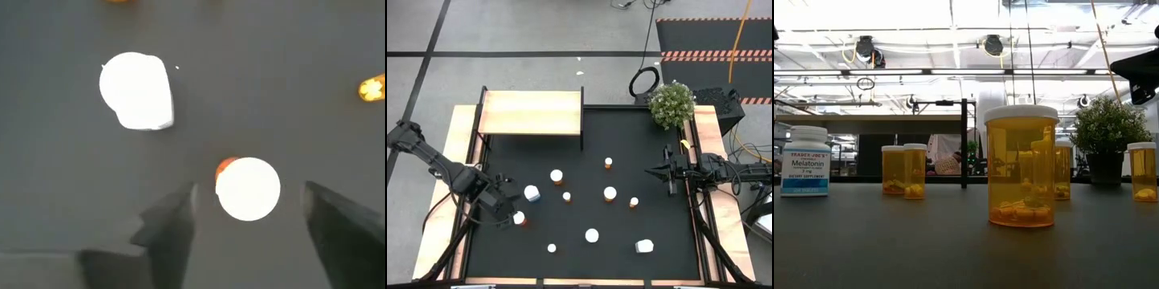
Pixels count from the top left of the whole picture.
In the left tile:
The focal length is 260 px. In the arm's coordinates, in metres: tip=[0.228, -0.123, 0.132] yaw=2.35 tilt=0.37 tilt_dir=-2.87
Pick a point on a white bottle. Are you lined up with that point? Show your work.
White bottle: pixel (136, 91)
Going straight down, the gripper lands at: (219, 170)
Offset right in the image: about -0.053 m
Offset up in the image: about 0.051 m
Image right, in the arm's axes = (cos(yaw), sin(yaw)) = (cos(2.35), sin(2.35)) = (-0.703, 0.711)
Image up, in the arm's axes = (-sin(yaw), cos(yaw)) = (-0.711, -0.703)
Move = offset right * image right + offset up * image up = -0.053 * (-0.703, 0.711) + 0.051 * (-0.711, -0.703) = (0.001, -0.074) m
New position = tip + move = (0.228, -0.123) + (0.001, -0.074) = (0.229, -0.197) m
Length of the move = sqrt(0.001^2 + (-0.074)^2) = 0.074 m
Lined up (within 0.02 m)? 0.074 >= 0.02, so no
